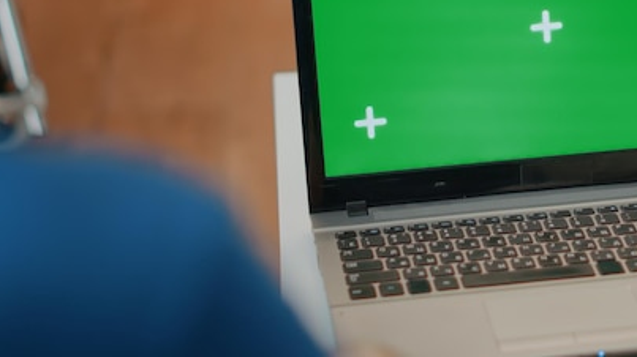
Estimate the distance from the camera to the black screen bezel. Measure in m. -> 1.75 metres
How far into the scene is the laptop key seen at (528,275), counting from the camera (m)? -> 1.64 metres
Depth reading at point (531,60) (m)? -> 1.76 metres
